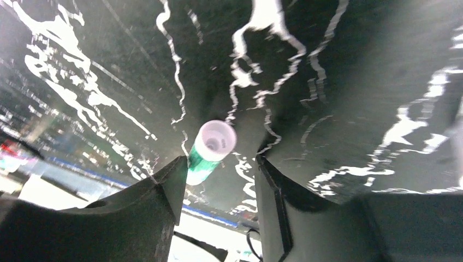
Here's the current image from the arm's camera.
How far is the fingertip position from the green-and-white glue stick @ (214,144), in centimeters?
About 2.1 cm

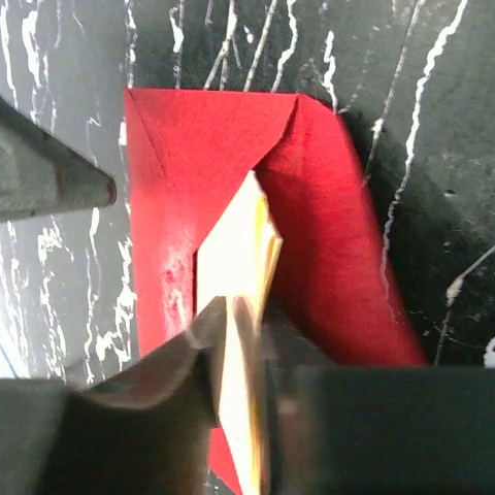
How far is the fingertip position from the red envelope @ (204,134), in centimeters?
About 5.9 cm

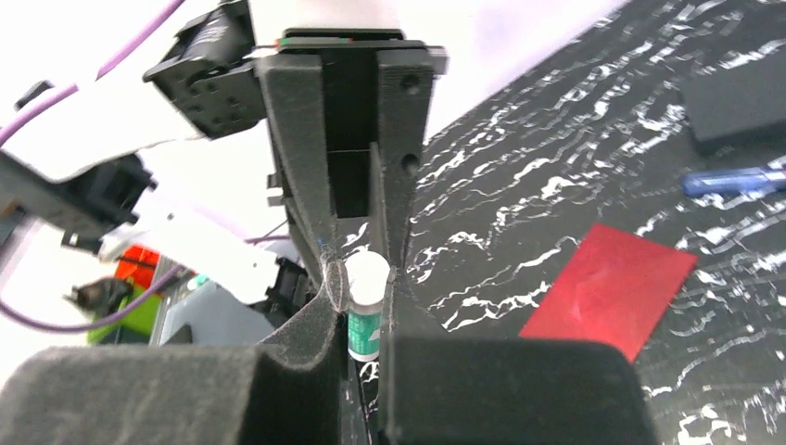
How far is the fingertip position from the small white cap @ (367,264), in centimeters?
About 1.3 cm

